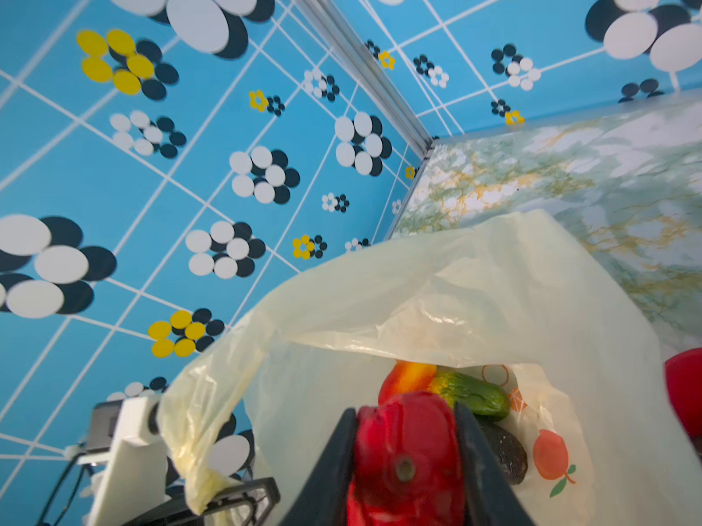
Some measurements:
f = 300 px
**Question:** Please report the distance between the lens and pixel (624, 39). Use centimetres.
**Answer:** 31.9 cm.

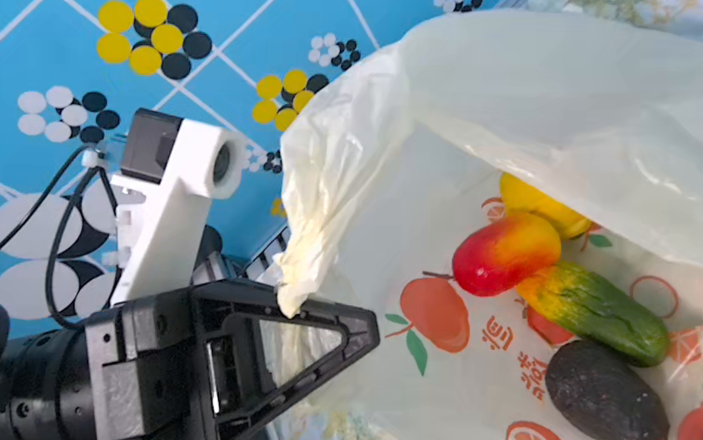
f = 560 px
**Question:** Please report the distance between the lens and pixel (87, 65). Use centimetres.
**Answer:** 54.1 cm.

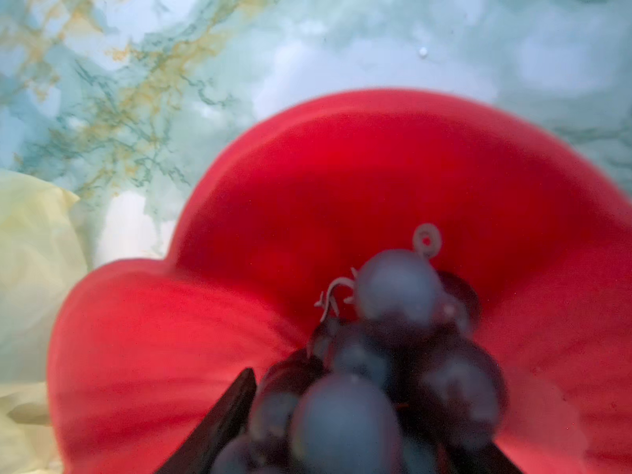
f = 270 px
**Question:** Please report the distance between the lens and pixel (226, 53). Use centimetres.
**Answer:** 11.0 cm.

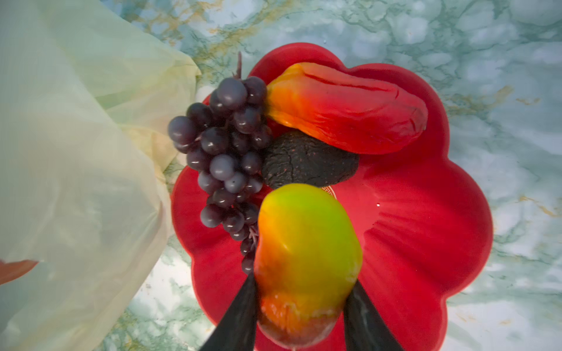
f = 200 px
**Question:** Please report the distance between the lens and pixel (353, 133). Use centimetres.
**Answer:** 11.7 cm.

